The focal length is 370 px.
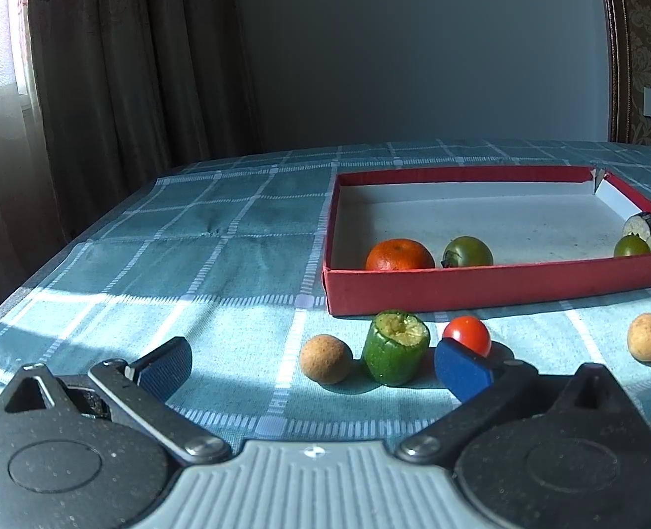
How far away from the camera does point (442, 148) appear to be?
1.920 feet

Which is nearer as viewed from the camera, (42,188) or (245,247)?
(245,247)

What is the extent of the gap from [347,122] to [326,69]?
20.5 centimetres

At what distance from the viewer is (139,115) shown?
0.749m

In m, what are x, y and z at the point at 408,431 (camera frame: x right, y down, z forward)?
(0.037, 0.075, 0.152)

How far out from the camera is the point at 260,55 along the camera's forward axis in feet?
3.858

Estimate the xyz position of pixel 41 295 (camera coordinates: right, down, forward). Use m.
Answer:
(-0.283, 0.034, 0.290)

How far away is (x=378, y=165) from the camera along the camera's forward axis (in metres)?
0.506

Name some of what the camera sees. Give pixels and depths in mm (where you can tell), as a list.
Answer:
- brown ball fruit (325, 360): 177 mm
- table (225, 253): 326 mm
- red box (497, 288): 212 mm
- red tomato (468, 335)

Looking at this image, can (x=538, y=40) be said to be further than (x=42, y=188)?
Yes

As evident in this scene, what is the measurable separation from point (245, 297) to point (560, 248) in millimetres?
263

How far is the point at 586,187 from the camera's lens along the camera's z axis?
35.2cm

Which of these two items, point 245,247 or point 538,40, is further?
point 538,40

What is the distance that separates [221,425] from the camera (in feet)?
0.532

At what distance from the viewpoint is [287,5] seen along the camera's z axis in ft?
3.470

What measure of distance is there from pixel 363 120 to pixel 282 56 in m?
0.375

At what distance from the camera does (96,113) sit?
69.0 centimetres

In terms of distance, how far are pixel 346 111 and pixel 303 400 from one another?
119.0 cm
